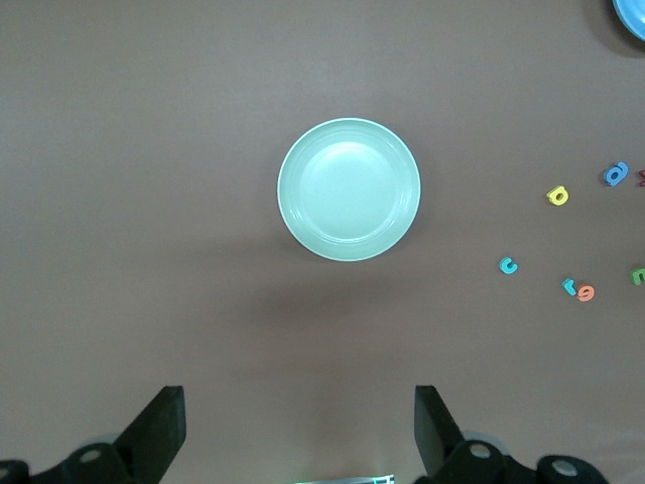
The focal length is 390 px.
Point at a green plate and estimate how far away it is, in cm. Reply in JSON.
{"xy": [348, 180], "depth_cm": 55.6}
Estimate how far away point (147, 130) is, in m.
0.537
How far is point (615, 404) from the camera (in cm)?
65.4
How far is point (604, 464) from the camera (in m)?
0.679
